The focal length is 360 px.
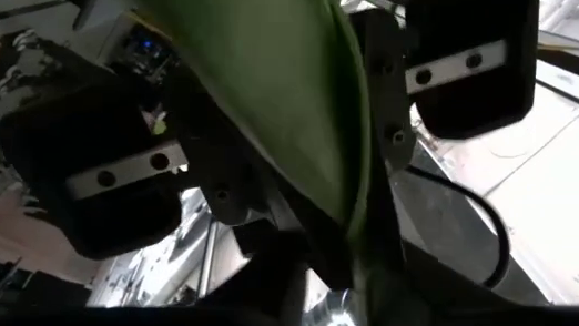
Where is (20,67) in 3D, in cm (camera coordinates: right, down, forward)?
(-226.0, -80.6, 308.5)

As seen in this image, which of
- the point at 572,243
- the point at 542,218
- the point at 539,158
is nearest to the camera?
the point at 572,243

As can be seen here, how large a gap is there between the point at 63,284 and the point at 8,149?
3.162 meters

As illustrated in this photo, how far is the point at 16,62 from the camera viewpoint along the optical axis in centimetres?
297.7

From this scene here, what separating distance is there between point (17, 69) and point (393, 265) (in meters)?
3.838

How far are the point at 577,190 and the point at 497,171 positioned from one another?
665mm

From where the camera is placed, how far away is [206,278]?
3.840m

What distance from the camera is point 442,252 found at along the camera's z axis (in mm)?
1987

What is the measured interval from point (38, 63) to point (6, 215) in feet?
6.722

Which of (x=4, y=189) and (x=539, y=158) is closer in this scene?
(x=539, y=158)

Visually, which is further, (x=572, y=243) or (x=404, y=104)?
(x=572, y=243)

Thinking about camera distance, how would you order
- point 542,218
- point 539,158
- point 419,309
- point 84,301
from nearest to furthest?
point 419,309 < point 542,218 < point 539,158 < point 84,301

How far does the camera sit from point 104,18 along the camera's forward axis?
866 mm

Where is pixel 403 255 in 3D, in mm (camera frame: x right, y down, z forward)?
(25, 20, 77)

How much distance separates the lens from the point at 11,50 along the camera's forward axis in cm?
282.4

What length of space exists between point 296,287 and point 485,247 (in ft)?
6.370

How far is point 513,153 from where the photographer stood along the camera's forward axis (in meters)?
2.552

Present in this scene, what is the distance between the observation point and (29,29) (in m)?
2.882

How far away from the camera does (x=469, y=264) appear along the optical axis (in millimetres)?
1761

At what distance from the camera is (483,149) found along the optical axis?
2.831 m

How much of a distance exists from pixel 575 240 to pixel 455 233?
0.592 meters

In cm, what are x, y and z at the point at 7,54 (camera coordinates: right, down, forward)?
(-215.1, -82.4, 280.2)
